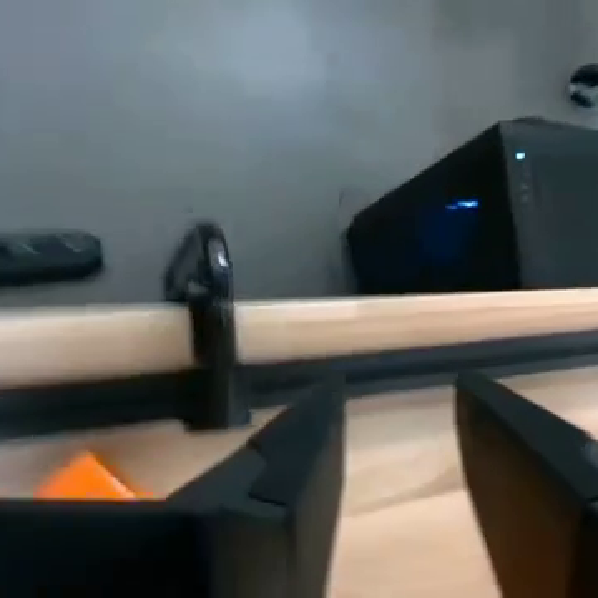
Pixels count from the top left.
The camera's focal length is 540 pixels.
If the end effector should aim straight at the orange fabric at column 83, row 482, what in-plane move is needed?
Answer:
10.3 centimetres left, 6.3 centimetres down
How far must I push the gripper forward so the fingertips line up with the orange fabric?
Answer:
5.2 centimetres
